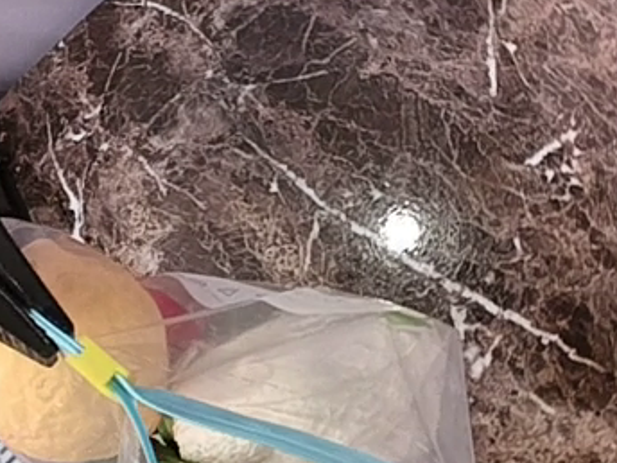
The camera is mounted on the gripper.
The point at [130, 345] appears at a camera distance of 7.3 inches.
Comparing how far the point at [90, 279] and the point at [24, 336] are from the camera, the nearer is the point at [24, 336].
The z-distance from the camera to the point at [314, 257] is 15.1 inches.
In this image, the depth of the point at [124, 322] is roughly 7.5 inches.
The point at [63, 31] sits 23.1 inches from the camera.
